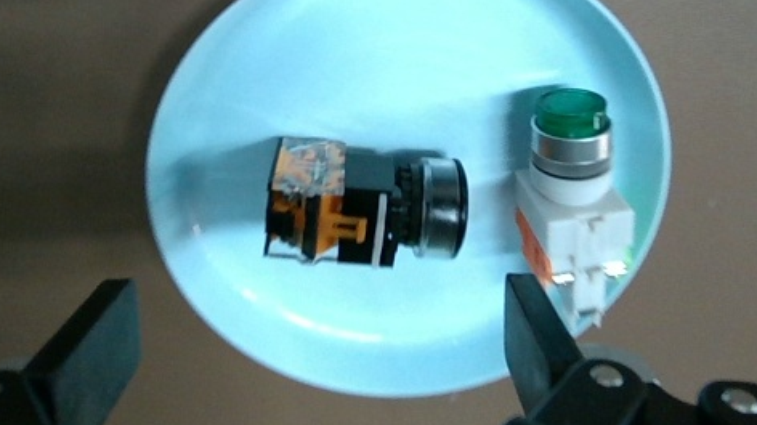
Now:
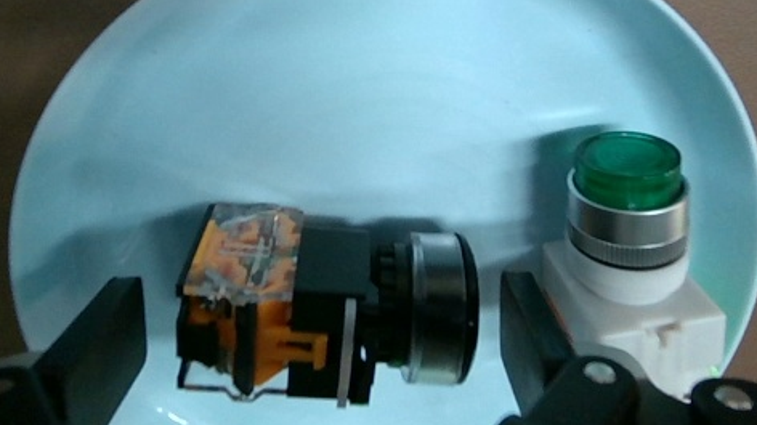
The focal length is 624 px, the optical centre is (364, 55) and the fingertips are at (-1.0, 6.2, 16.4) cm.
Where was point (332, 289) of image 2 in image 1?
[371, 187]
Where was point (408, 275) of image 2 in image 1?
[420, 184]
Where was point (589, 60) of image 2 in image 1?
[548, 39]
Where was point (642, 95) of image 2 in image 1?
[583, 63]
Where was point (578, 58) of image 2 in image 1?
[540, 37]
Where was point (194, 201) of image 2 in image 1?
[269, 134]
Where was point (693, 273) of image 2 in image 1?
[615, 184]
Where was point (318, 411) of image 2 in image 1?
[358, 273]
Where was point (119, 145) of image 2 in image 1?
[218, 95]
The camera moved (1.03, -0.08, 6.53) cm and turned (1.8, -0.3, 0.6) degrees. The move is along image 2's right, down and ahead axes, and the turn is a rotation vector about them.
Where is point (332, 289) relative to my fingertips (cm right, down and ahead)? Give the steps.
Match in image 1: (371, 187)
Lens distortion: small
Without the rotation = (371, 187) rotated by (-1.8, 0.3, -0.6) degrees = (376, 208)
Parallax in y = 208 - 289 = -81 px
Pixels from centre = 208 - 55 = 153 px
Depth = (focal length * move down - pixels from centre * move ahead) / parallax = (624 * (-0.08) - 153 * 6.53) / (-81) = (-49.92 - 999.09) / (-81) = -1049.01 / (-81) = 13.0 cm
Right of the camera = (x - centre x) * depth / focal length = (332 - 364) * 13.0 / 624 = -0.7 cm
Down from the camera = (y - centre y) * depth / focal length = (289 - 55) * 13.0 / 624 = 4.9 cm
Offset = (right, down, depth) - fingertips = (-0.7, 4.9, 13.0) - (-1.0, 6.2, 16.4) = (0.3, -1.3, -3.4) cm
Would closing now pinch that exact spot? maybe
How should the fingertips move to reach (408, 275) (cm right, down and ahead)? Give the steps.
Match in image 1: (420, 184)
Lens distortion: small
Without the rotation = (420, 184) rotated by (-1.8, 0.3, -0.6) degrees = (425, 204)
Parallax in y = 204 - 275 = -71 px
Pixels from centre = 204 - 55 = 149 px
Depth = (focal length * move down - pixels from centre * move ahead) / parallax = (624 * (-0.08) - 149 * 6.53) / (-71) = (-49.92 - 972.97) / (-71) = -1022.89 / (-71) = 14.4 cm
Right of the camera = (x - centre x) * depth / focal length = (408 - 364) * 14.4 / 624 = 1.0 cm
Down from the camera = (y - centre y) * depth / focal length = (275 - 55) * 14.4 / 624 = 5.1 cm
Offset = (right, down, depth) - fingertips = (1.0, 5.1, 14.4) - (-1.0, 6.2, 16.4) = (2.0, -1.1, -2.0) cm
Would closing now pinch that exact spot? maybe
